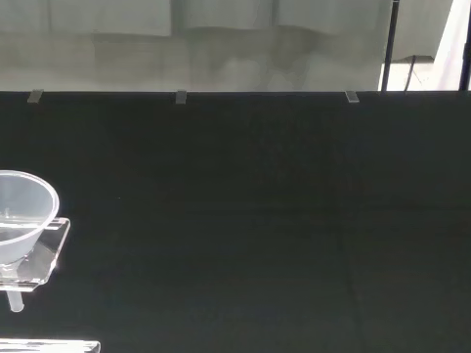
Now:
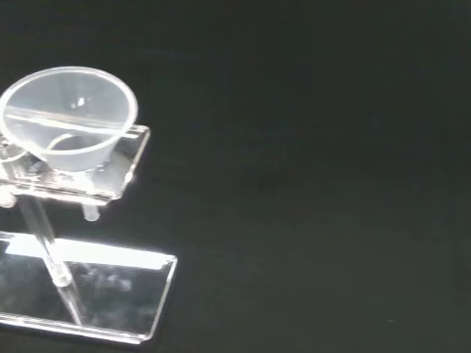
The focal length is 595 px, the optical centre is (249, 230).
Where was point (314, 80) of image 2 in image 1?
[218, 175]
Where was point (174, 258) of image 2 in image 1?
[97, 344]
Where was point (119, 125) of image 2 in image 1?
[42, 219]
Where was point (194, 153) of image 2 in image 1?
[112, 246]
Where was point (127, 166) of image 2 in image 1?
[51, 256]
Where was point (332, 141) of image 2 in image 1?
[239, 226]
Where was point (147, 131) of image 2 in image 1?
[67, 222]
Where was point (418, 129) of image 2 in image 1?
[312, 211]
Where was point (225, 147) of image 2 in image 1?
[140, 238]
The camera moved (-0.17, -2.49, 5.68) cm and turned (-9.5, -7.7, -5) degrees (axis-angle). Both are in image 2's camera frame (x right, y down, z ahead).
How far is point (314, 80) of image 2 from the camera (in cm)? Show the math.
Match in image 1: (218, 175)
Lens distortion: small
Without the rotation = (218, 175) rotated by (9.5, 7.7, 5) degrees = (308, 74)
Disparity in x = 308 - 314 = -6 px, too small to triangulate
Estimated depth ≈ 78.1 cm
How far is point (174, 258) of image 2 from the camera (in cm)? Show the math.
Match in image 1: (97, 344)
Lens distortion: small
Without the rotation = (97, 344) rotated by (9.5, 7.7, 5) degrees = (177, 233)
Disparity in y = 233 - 258 = -25 px
Pixels from centre = 233 - 230 = 3 px
Depth = (focal length × move down - pixels from centre × move ahead) / disparity = (595 × (-2.49) - 3 × 5.68) / (-25) = (-1481.55 - 17.04) / (-25) = -1498.59 / (-25) = 59.9 cm
